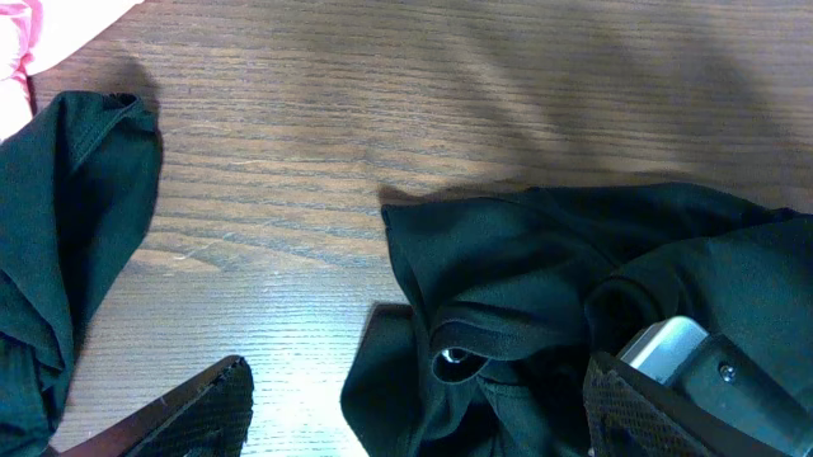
Input: How far must the end effector move forward until its tips are level with the pink garment at x=48, y=27, in m?
Output: 0.19 m.
Input: On the wrist camera, does the arm need to shift up or down to be pointed dead at the pink garment at x=48, y=27?
Output: Up.
Input: Check the distance from my fingertips to the black garment at x=540, y=271. Measure in m.
Output: 0.16 m.
Input: Where's the pink garment at x=48, y=27 relative to the claw, left or right?
Output: Left.
